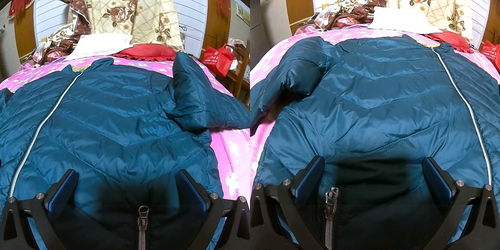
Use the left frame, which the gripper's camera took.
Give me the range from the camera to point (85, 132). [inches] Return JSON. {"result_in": 6.3}
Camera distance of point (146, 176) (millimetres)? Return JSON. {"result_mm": 118}
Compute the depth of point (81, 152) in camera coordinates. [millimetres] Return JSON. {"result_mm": 133}
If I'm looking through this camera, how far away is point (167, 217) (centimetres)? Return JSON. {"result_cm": 8.6}
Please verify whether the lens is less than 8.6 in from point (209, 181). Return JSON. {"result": true}
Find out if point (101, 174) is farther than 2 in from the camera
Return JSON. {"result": true}
